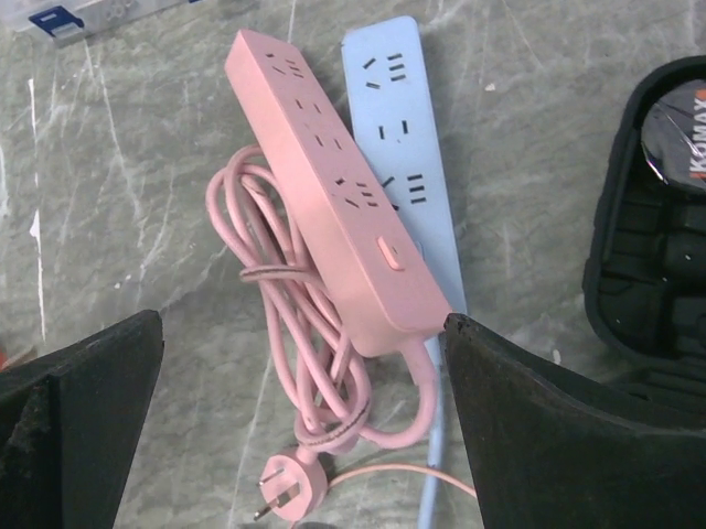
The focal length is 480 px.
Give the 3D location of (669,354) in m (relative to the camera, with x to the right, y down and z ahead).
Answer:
(0.139, 0.040, 0.220)

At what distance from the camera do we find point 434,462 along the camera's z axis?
0.852 ft

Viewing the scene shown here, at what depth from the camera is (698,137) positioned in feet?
0.738

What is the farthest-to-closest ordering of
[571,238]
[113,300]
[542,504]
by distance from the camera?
[113,300] > [571,238] > [542,504]

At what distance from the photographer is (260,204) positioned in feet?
0.889

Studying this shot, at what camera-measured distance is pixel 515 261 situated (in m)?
0.265

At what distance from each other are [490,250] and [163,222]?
8.37 inches

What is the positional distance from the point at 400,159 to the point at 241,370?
16.0 centimetres

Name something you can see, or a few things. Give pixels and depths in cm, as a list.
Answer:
- pink plug bar (330, 211): 21.4 cm

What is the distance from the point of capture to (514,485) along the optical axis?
0.097 metres

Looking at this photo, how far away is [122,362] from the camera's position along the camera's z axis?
11.5 centimetres

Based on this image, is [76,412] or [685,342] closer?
[76,412]

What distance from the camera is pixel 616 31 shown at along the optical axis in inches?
10.45

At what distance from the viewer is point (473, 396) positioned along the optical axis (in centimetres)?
12.2

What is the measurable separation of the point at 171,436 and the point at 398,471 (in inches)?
5.78

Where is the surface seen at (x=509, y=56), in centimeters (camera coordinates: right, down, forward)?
(8.8, -11.8, 27.7)

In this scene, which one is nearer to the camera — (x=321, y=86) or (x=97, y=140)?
(x=321, y=86)

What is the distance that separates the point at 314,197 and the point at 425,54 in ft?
0.434
